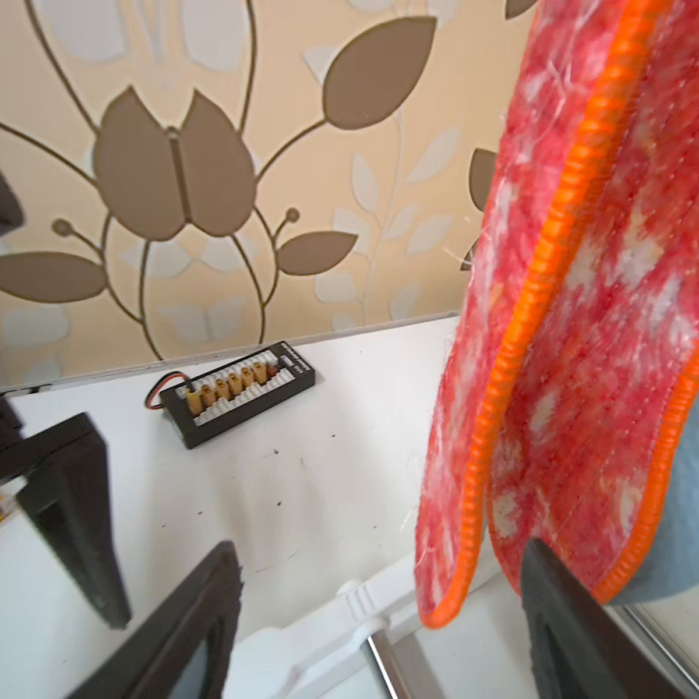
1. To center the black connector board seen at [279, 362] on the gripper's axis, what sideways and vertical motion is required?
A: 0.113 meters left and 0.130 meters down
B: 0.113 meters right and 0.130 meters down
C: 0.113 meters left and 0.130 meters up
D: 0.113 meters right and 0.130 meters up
A
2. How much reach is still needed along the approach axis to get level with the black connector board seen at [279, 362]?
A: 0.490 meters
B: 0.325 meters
B
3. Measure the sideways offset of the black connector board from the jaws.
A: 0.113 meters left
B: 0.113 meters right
A
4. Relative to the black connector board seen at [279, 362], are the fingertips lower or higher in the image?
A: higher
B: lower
B
